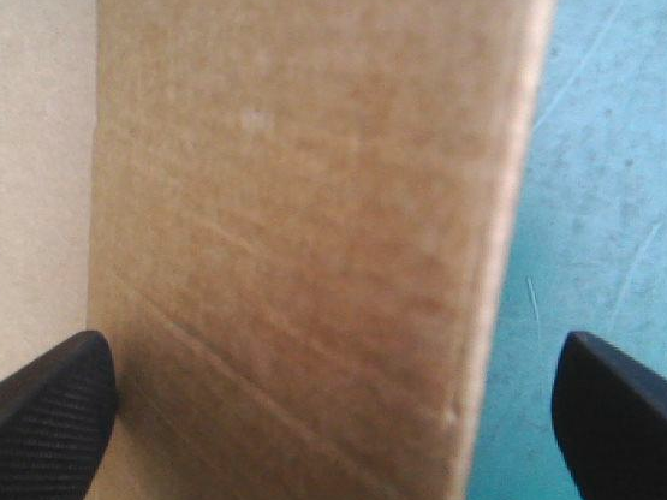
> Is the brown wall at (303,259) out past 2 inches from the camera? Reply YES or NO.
YES.
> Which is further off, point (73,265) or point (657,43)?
Farther: point (73,265)
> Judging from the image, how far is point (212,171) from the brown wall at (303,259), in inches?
Close to 1.1 inches.
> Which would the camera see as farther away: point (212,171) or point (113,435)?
Farther: point (113,435)
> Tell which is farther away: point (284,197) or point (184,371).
Point (184,371) is the farther one.
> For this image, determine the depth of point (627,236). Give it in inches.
Somewhere near 6.4 inches.
